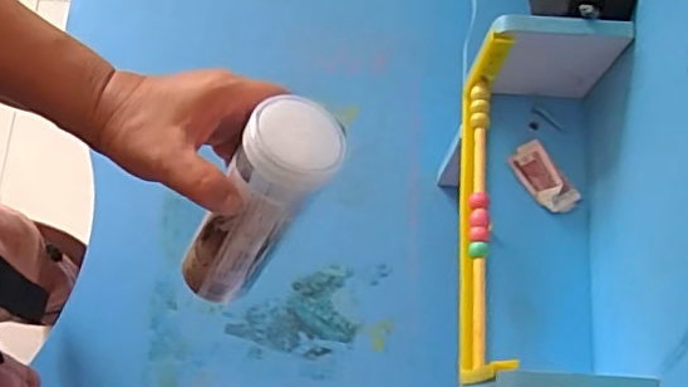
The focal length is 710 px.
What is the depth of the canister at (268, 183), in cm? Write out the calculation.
Edges: (323, 106), (187, 286)
True size ≈ 13.5 cm
Size in the image = √((323 - 187)² + (286 - 106)²) = 226 px
Depth = focal length × true size / size in the image = 710 × 13.5 / 226 = 42.4 cm
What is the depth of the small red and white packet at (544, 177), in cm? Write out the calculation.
Edges: (518, 146), (568, 212)
True size ≈ 6.5 cm
Size in the image = √((568 - 518)² + (212 - 146)²) = 83 px
Depth = focal length × true size / size in the image = 710 × 6.5 / 83 = 55.6 cm
